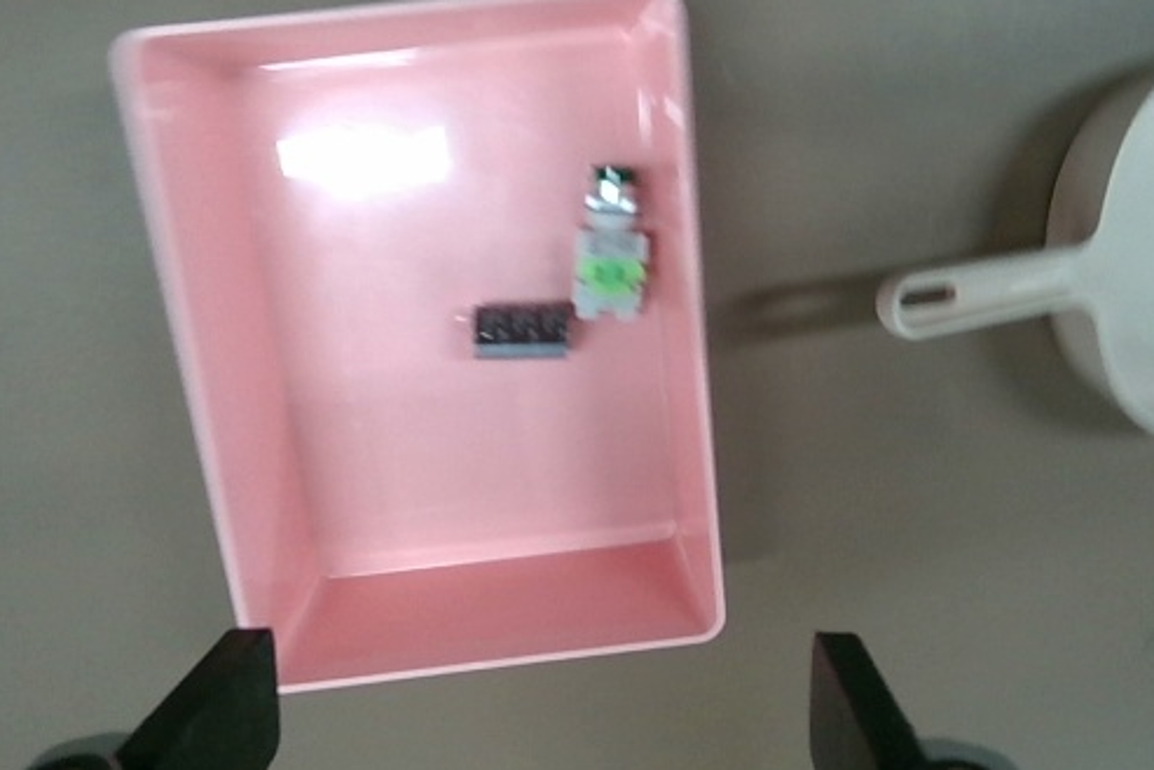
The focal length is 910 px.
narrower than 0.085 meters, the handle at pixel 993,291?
Yes
